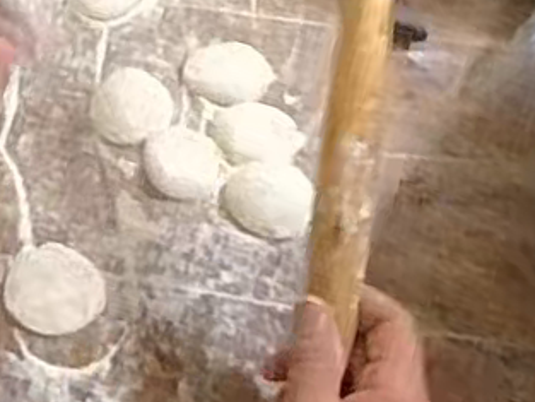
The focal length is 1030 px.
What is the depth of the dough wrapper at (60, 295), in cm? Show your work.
Opposite edges: (2, 289), (106, 289)
True size ≈ 5.5 cm
Size in the image = 106 − 2 = 104 px
Depth = focal length × true size / size in the image = 1030 × 5.5 / 104 = 54.5 cm
